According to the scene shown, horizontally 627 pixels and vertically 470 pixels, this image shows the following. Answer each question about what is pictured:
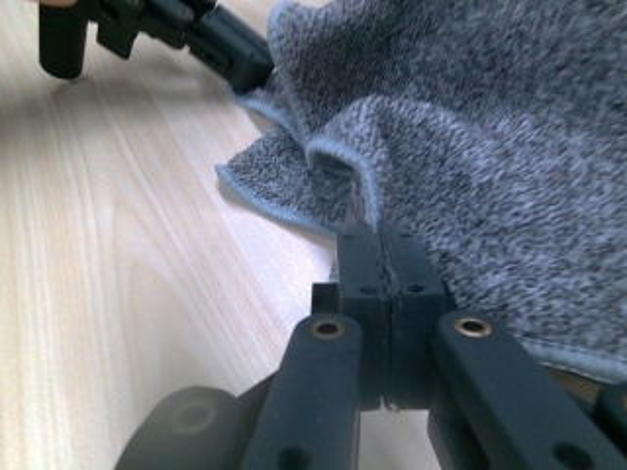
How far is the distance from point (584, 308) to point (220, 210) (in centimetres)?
14.0

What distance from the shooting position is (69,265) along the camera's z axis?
0.600 ft

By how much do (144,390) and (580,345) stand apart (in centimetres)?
12.7

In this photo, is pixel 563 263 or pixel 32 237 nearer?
pixel 563 263

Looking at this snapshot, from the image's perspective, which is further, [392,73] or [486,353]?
[392,73]

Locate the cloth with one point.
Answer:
[531, 138]

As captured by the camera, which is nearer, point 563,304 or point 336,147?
point 563,304

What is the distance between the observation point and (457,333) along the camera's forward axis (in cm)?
6.8

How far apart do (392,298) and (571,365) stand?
0.04 metres

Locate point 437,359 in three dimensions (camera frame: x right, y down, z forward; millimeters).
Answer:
(21, 21, 70)

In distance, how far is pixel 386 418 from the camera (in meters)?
0.11

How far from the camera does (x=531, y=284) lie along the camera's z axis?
0.312 ft

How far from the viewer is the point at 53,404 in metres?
0.14

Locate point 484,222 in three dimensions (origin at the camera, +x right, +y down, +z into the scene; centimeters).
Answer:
(5.2, -0.4, 12.5)

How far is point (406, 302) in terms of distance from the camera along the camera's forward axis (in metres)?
0.08

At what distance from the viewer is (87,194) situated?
0.21m

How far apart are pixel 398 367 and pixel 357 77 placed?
138 mm

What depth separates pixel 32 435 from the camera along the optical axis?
0.14 metres
